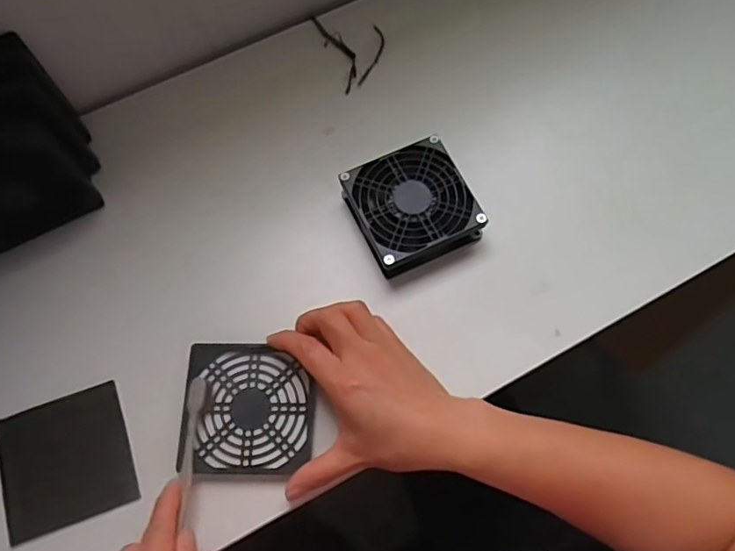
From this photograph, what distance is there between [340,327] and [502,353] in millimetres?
129

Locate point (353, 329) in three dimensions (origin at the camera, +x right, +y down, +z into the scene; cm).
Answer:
(-1.0, 4.0, 40.3)

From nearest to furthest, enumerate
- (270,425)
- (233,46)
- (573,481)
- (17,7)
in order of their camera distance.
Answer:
(573,481)
(270,425)
(17,7)
(233,46)

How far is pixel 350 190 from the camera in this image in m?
0.456

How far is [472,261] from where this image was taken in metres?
0.462

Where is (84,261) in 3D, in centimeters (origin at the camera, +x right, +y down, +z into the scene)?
(-23.5, -1.1, 46.6)

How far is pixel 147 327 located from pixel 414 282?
218 mm

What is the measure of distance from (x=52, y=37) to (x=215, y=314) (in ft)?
0.900

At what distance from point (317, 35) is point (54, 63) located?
23.3cm

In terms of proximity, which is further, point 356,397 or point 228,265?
point 228,265

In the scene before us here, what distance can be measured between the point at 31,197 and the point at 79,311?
0.315 ft

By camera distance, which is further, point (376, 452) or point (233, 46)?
point (233, 46)

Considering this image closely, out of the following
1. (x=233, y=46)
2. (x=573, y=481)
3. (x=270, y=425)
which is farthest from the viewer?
(x=233, y=46)

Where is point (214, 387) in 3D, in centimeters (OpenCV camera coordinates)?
(-11.7, 8.7, 42.5)

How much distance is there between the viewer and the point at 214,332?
0.446 meters

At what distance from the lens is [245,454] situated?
0.408 meters

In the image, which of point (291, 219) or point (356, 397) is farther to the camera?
point (291, 219)

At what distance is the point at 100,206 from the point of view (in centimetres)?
48.8

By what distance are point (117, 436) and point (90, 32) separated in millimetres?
344

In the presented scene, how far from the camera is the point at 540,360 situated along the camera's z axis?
16.66 inches

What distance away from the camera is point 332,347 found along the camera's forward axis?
1.321 ft

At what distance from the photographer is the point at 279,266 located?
473 mm

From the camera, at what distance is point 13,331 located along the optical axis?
446 millimetres
